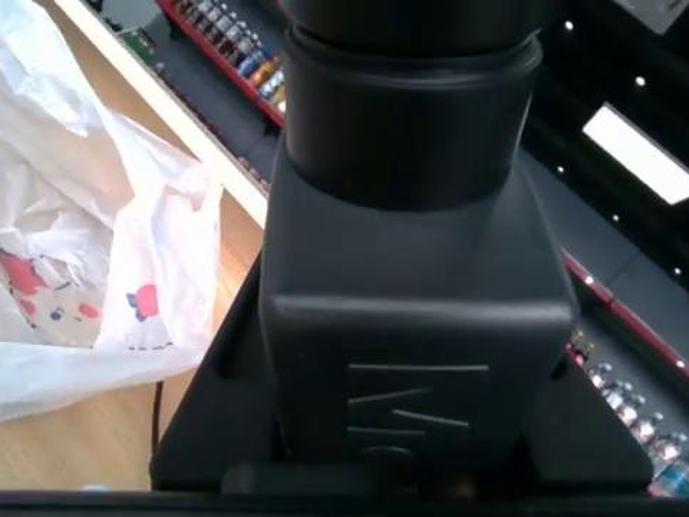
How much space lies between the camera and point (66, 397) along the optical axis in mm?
237

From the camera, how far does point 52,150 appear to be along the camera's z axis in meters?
0.364

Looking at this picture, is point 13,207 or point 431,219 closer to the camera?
point 431,219

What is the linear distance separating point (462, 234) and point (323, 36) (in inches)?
1.16

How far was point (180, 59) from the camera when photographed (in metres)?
1.953

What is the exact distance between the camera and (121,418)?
31.7 centimetres

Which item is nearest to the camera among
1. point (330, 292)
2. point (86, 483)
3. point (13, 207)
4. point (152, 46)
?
point (330, 292)

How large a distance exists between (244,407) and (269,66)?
6.143ft

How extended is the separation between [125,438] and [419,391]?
0.304m

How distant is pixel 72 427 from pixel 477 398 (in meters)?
0.292

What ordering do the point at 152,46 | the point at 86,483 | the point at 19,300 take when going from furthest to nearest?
1. the point at 152,46
2. the point at 19,300
3. the point at 86,483

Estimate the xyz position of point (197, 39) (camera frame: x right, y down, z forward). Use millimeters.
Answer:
(-571, -848, 1797)

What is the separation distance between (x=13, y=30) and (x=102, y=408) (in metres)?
0.266

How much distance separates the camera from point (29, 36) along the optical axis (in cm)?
32.1

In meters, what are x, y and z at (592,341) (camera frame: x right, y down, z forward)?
(1.109, 0.371, 2.111)

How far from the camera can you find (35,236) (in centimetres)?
39.2

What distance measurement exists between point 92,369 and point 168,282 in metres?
0.087

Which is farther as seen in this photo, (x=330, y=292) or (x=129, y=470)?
(x=129, y=470)

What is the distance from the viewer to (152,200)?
0.302m

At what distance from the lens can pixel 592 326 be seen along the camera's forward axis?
84.55 inches

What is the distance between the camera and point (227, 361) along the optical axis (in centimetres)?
8.1

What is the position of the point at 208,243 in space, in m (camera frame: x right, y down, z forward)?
(-0.095, -0.010, 0.325)

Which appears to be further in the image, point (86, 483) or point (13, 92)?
point (13, 92)
